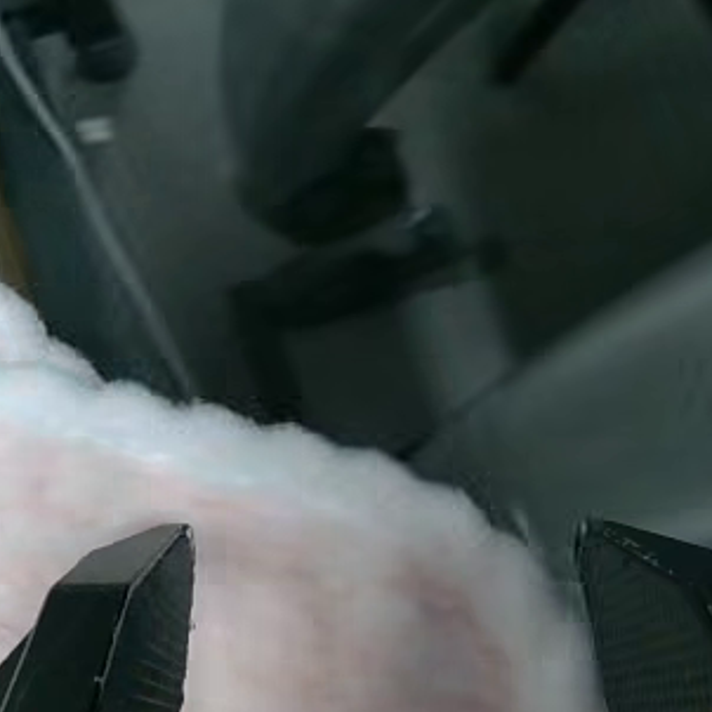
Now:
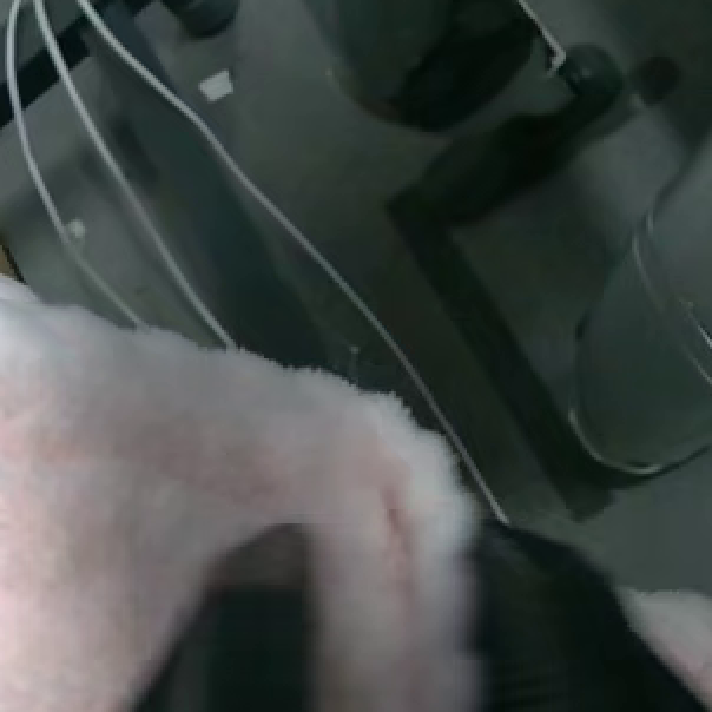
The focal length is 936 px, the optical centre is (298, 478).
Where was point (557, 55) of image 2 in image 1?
[420, 211]
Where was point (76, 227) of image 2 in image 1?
out of view
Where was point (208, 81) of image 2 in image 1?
[89, 122]
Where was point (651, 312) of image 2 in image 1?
[470, 471]
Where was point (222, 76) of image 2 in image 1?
[104, 122]
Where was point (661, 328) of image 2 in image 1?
[475, 487]
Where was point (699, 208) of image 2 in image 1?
[532, 399]
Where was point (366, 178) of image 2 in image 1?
[217, 259]
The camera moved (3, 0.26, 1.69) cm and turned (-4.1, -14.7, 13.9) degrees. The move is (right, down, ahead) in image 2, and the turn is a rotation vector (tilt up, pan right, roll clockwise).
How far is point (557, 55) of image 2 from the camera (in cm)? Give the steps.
Same point in image 1: (420, 211)
Lens distortion: too large to triangulate
Depth ~ 74.9 cm
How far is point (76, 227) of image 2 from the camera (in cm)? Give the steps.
Same point in image 1: out of view, so can't triangulate
Depth ~ 89.8 cm
